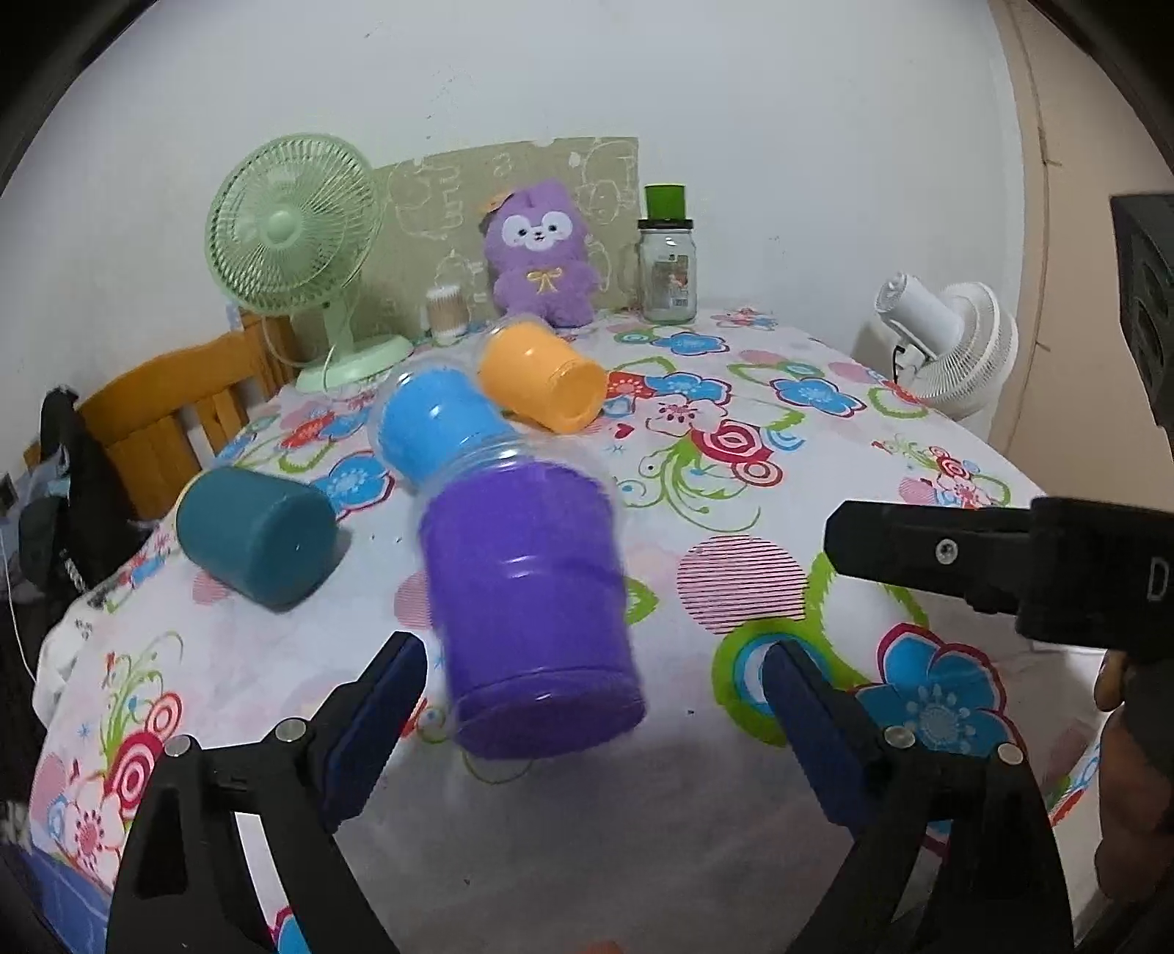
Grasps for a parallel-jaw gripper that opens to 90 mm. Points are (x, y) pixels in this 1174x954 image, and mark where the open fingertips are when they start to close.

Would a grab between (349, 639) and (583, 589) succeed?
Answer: No

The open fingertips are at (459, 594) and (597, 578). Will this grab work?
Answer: No

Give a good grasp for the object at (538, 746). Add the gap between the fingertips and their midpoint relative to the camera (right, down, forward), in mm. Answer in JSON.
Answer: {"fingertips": [[391, 613], [665, 556]], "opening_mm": 89, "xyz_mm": [-19, 23, 136]}

